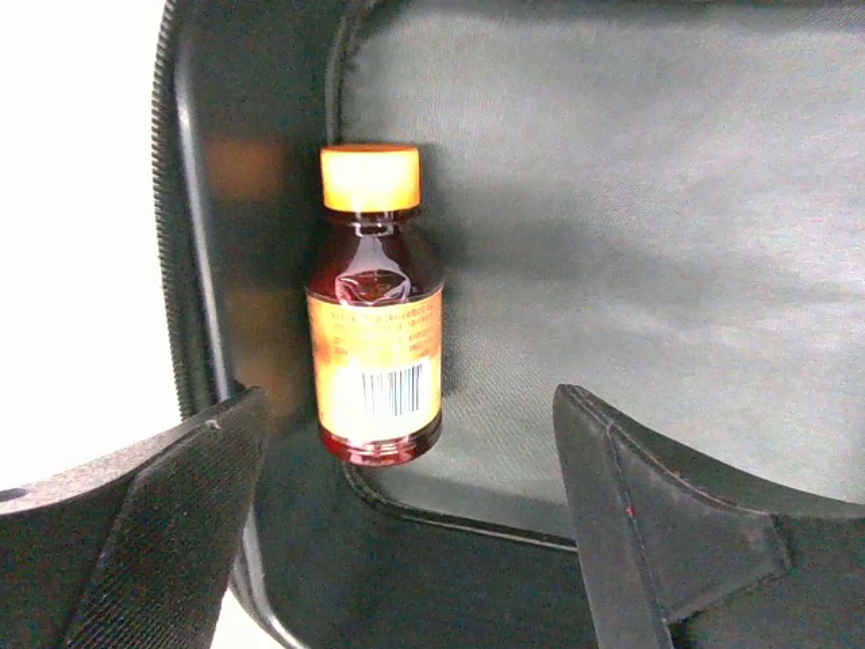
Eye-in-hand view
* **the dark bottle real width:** 4.1 cm
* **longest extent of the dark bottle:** 10.2 cm
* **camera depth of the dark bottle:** 15.5 cm
